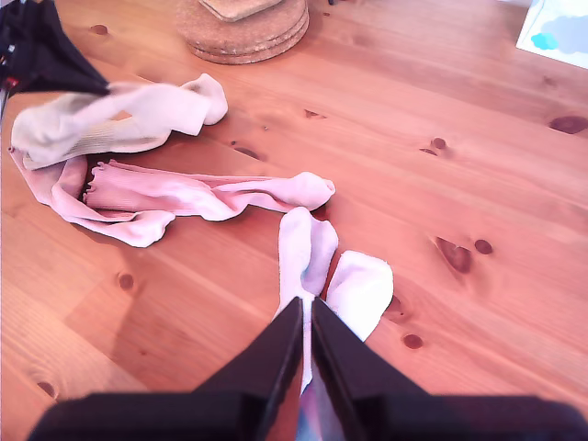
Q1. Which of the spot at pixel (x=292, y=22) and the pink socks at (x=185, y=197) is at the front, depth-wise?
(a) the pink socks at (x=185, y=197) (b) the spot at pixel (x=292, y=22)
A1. (a) the pink socks at (x=185, y=197)

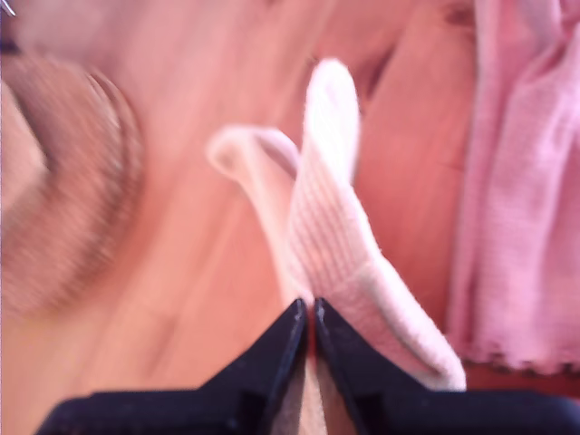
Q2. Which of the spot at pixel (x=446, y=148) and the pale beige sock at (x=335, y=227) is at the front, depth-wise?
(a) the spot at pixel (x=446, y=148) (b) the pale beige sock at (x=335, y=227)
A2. (b) the pale beige sock at (x=335, y=227)

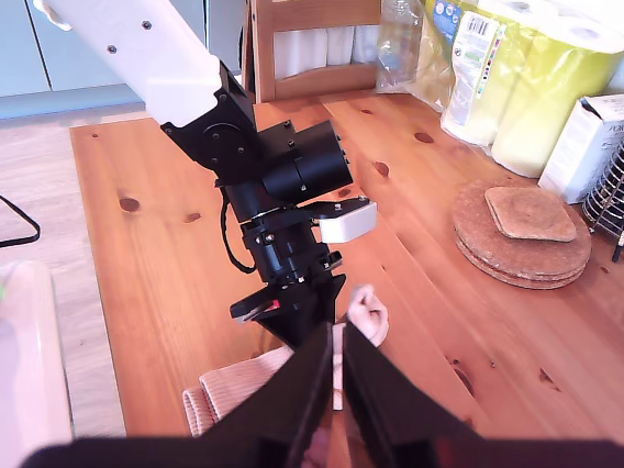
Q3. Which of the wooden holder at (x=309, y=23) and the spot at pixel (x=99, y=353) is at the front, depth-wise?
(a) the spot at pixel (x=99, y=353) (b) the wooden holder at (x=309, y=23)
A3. (b) the wooden holder at (x=309, y=23)

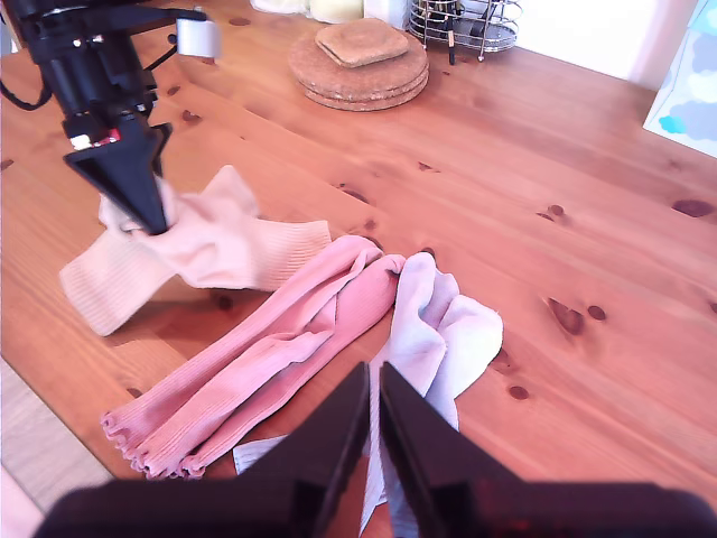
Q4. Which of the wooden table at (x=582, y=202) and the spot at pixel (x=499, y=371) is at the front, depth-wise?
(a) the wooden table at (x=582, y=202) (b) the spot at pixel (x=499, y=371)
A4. (b) the spot at pixel (x=499, y=371)

